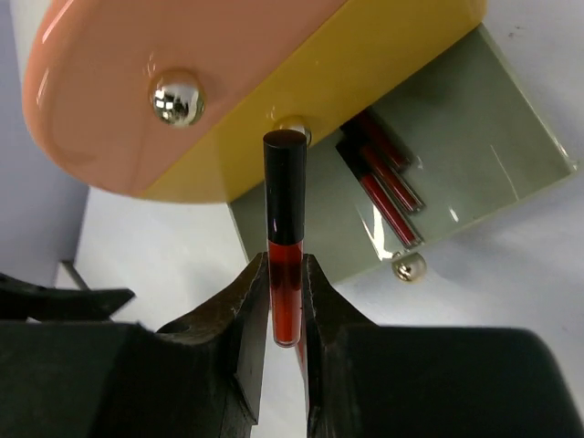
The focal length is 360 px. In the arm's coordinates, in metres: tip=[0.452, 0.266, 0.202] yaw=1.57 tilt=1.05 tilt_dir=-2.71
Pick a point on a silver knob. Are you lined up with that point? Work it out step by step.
Silver knob: at (411, 269)
Going straight down, the gripper lands at: (414, 248)
Gap right in the image: about 0.010 m
Gap up in the image: about -0.012 m
Image right, in the arm's axes = (cos(yaw), sin(yaw)) = (cos(1.57), sin(1.57)) = (0.001, 1.000)
Image up, in the arm's axes = (-sin(yaw), cos(yaw)) = (-1.000, 0.001)
Move = gap right * image right + gap up * image up = 0.010 * (0.001, 1.000) + (-0.012) * (-1.000, 0.001) = (0.012, 0.010) m
Target = tip + move = (0.452, 0.266) + (0.012, 0.010) = (0.464, 0.276) m
Length of the move = sqrt(0.012^2 + 0.010^2) = 0.016 m
Lined up (within 0.02 m)? 0.016 < 0.02, so yes
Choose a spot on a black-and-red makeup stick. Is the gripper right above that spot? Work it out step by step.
Black-and-red makeup stick: at (285, 145)
Going straight down, the gripper lands at: (414, 248)
Gap right in the image: about 0.026 m (measured in the arm's xy plane; from this camera angle, the point appears left of the landing spot)
Gap up in the image: about 0.039 m
Image right, in the arm's axes = (cos(yaw), sin(yaw)) = (cos(1.57), sin(1.57)) = (0.001, 1.000)
Image up, in the arm's axes = (-sin(yaw), cos(yaw)) = (-1.000, 0.001)
Move = gap right * image right + gap up * image up = 0.026 * (0.001, 1.000) + 0.039 * (-1.000, 0.001) = (-0.039, 0.026) m
Target = tip + move = (0.452, 0.266) + (-0.039, 0.026) = (0.413, 0.292) m
Length of the move = sqrt((-0.039)^2 + 0.026^2) = 0.047 m
Lined up (within 0.02 m)? 0.047 >= 0.02, so no
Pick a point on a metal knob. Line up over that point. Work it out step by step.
Metal knob: at (177, 98)
Going straight down, the gripper lands at: (414, 248)
Gap right in the image: about -0.028 m
Gap up in the image: about 0.066 m
Image right, in the arm's axes = (cos(yaw), sin(yaw)) = (cos(1.57), sin(1.57)) = (0.001, 1.000)
Image up, in the arm's axes = (-sin(yaw), cos(yaw)) = (-1.000, 0.001)
Move = gap right * image right + gap up * image up = -0.028 * (0.001, 1.000) + 0.066 * (-1.000, 0.001) = (-0.066, -0.028) m
Target = tip + move = (0.452, 0.266) + (-0.066, -0.028) = (0.386, 0.238) m
Length of the move = sqrt((-0.066)^2 + (-0.028)^2) = 0.072 m
Lined up already (within 0.02 m)? 0.072 >= 0.02, so no
